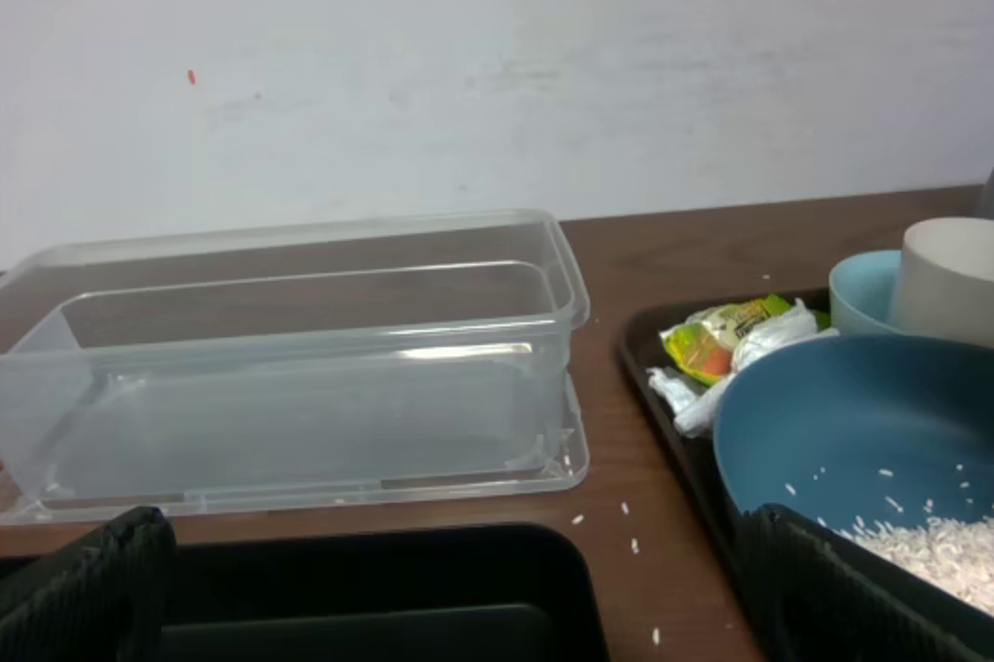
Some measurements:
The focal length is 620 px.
How much lateral travel brings the tool tip in line with the rice near <987, 560>? Give it in cm. Leave out the unit. Positive means right.
22.3
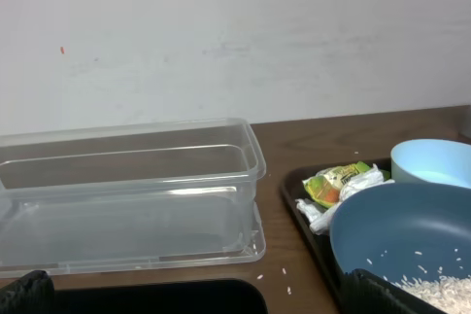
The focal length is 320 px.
How much lateral travel brings the tool tip in line with the rice near <469, 297>? Give it in cm. Leave out the unit. Positive means right.
22.3
